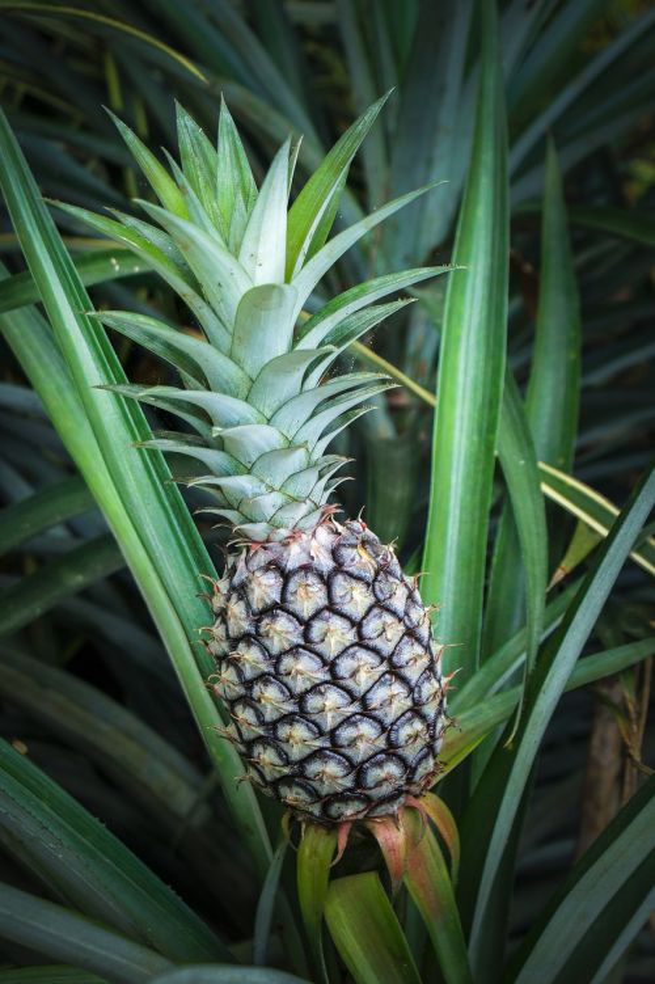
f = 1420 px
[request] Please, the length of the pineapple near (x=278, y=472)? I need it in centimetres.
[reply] 33.4 centimetres.
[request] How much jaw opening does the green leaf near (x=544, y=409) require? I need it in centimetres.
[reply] 3.9 centimetres.
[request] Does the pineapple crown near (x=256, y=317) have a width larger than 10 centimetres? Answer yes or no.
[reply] Yes.
